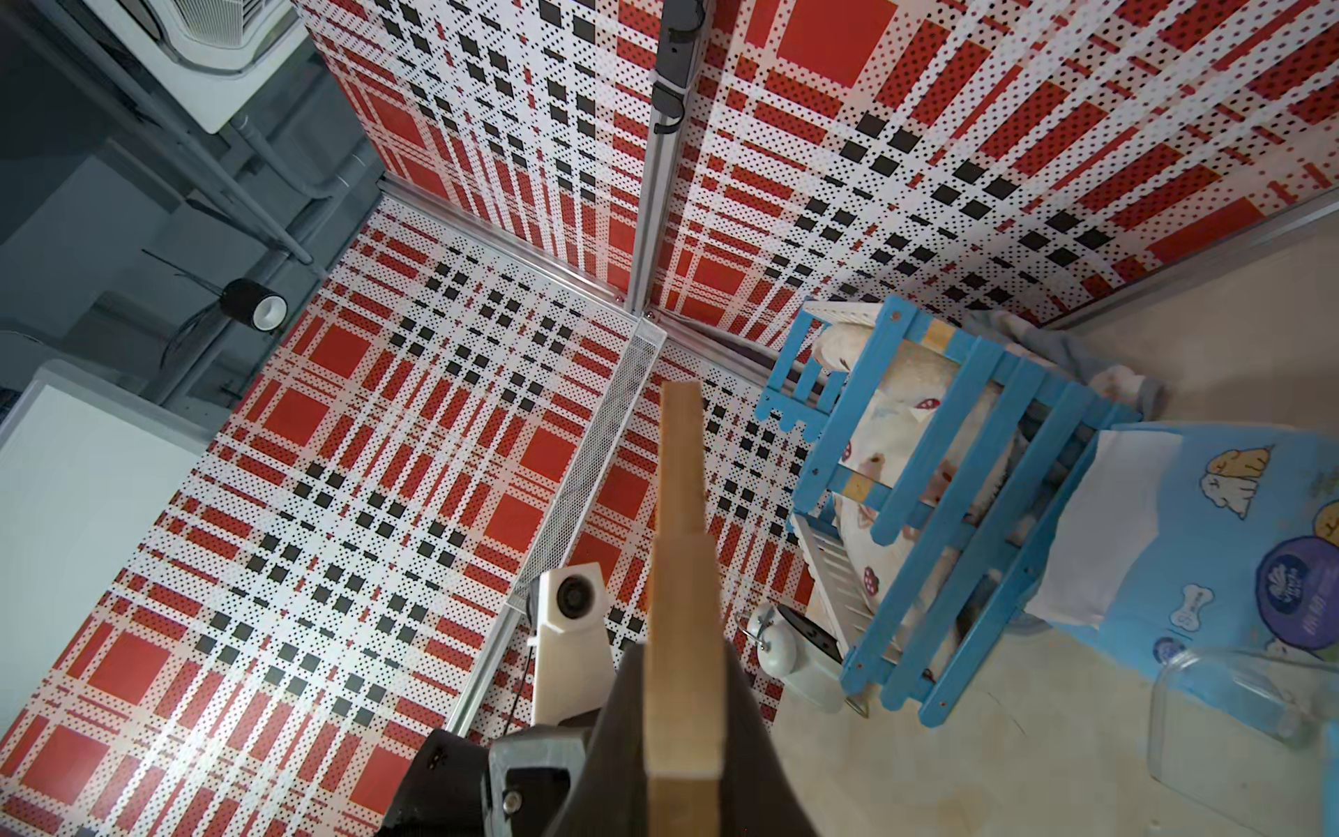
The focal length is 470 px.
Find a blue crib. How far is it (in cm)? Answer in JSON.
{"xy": [1043, 402], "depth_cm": 36.1}
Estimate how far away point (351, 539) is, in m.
0.690
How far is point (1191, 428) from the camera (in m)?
0.271
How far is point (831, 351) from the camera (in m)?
0.494
